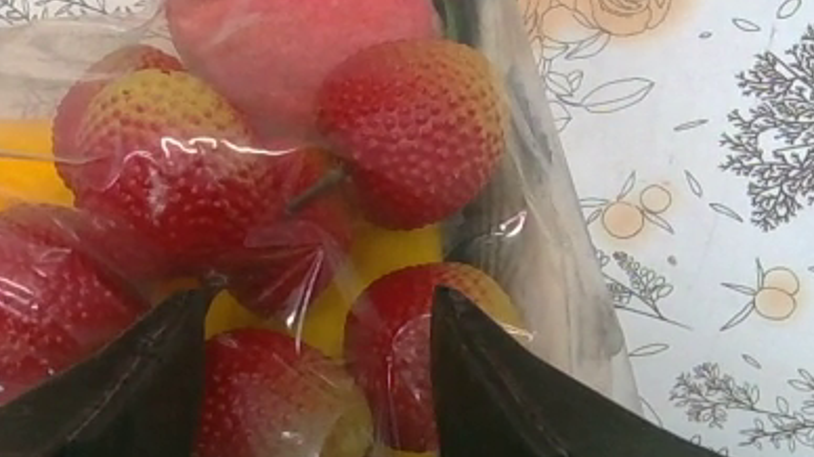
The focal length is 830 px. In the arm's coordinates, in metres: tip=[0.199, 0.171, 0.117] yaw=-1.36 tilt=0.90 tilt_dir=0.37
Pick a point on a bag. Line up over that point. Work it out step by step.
Bag: at (311, 137)
Where the gripper would land: (331, 301)
Gap right in the picture ≈ -0.003 m
Gap up in the picture ≈ 0.032 m
Picture right, in the arm's axes = (cos(yaw), sin(yaw)) = (cos(-1.36), sin(-1.36)) = (0.209, -0.978)
Picture up, in the arm's axes = (-sin(yaw), cos(yaw)) = (0.978, 0.209)
Move = gap right * picture right + gap up * picture up = -0.003 * (0.209, -0.978) + 0.032 * (0.978, 0.209) = (0.031, 0.010) m
New position = tip + move = (0.199, 0.171) + (0.031, 0.010) = (0.230, 0.181) m
Length of the move = sqrt(0.031^2 + 0.010^2) = 0.033 m
Lined up before the move (within 0.02 m)? 0.033 >= 0.02, so no
